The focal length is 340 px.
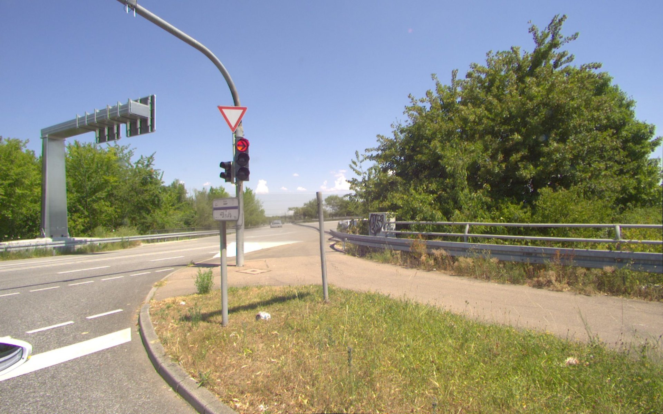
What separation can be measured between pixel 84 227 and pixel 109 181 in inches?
169

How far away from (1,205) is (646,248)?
3166cm

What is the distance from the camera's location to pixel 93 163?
2878 cm

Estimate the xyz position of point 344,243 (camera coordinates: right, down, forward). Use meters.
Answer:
(0.51, 1.15, 13.42)

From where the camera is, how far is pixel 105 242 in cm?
2427

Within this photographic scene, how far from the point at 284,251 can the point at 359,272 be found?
6.37 metres

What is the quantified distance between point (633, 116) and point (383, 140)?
7.59m

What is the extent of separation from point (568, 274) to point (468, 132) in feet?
16.9

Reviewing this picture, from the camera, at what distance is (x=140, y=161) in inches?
1273

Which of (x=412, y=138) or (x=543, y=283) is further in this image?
(x=412, y=138)

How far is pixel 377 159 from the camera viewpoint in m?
12.0

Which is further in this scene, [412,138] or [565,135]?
[412,138]

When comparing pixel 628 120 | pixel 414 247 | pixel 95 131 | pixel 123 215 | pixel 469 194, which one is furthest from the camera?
pixel 123 215

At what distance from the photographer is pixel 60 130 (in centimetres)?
2201

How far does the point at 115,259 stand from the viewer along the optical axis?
1397 cm

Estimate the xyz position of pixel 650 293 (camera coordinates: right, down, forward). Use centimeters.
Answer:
(507, 122, 539)

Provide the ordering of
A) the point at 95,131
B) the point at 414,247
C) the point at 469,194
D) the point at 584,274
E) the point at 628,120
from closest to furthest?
the point at 584,274 → the point at 414,247 → the point at 469,194 → the point at 628,120 → the point at 95,131

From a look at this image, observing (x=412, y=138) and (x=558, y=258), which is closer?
(x=558, y=258)

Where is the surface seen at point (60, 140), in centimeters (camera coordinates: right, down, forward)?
(-1854, -481, 2319)

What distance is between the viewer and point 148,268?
1017 cm

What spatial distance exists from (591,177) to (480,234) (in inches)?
134

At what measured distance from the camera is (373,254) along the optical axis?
9909 mm

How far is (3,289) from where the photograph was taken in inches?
299
